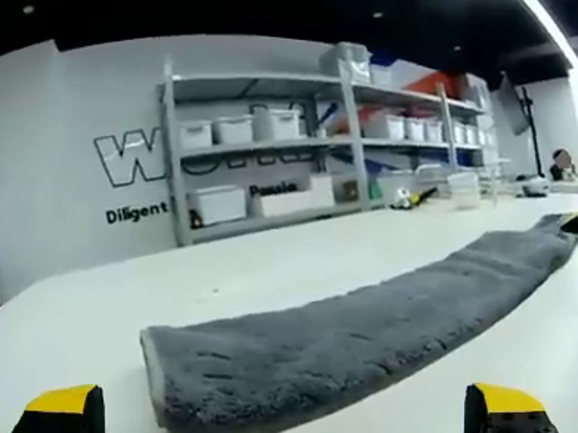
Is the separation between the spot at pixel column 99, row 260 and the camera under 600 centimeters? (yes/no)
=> yes
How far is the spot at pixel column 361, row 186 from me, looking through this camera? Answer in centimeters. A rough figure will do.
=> It's about 264 centimeters away.
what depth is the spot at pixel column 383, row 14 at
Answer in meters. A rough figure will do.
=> Roughly 2.76 meters.
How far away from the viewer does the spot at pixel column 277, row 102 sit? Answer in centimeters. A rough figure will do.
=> Around 303 centimeters.
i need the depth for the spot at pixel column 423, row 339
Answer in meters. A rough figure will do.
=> The spot at pixel column 423, row 339 sits about 0.20 meters away.
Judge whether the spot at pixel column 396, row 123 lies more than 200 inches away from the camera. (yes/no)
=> no
